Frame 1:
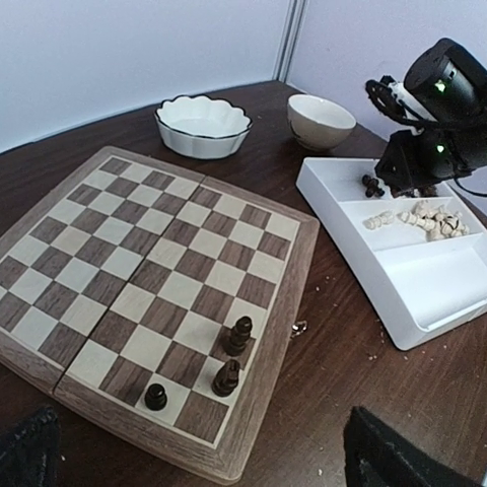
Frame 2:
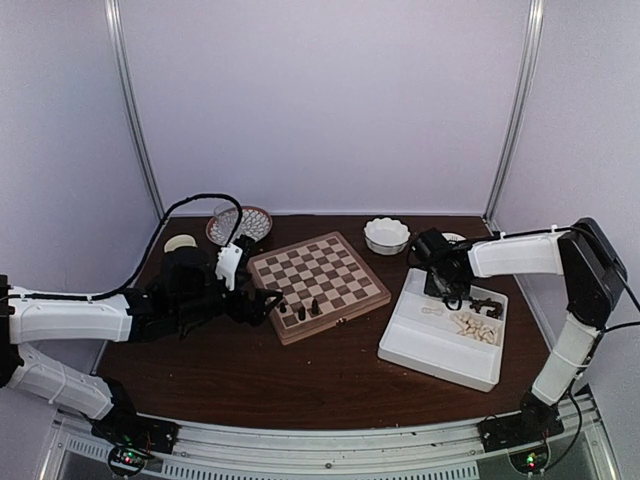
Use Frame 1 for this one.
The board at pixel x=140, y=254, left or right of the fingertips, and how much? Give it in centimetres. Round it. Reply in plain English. Best guess: 6 cm to the left.
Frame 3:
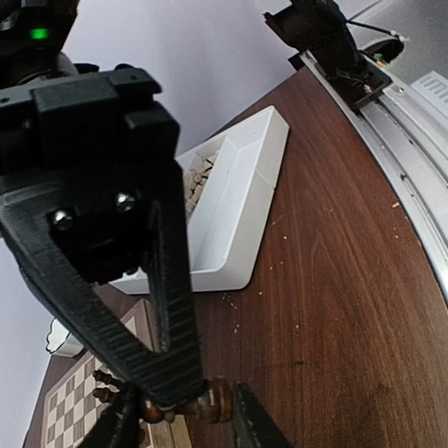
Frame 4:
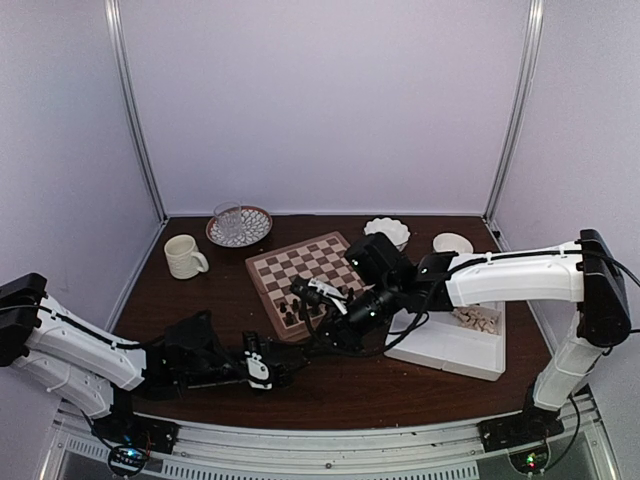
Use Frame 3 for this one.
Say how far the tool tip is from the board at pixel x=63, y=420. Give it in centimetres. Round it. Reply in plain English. The gap is 40 cm.
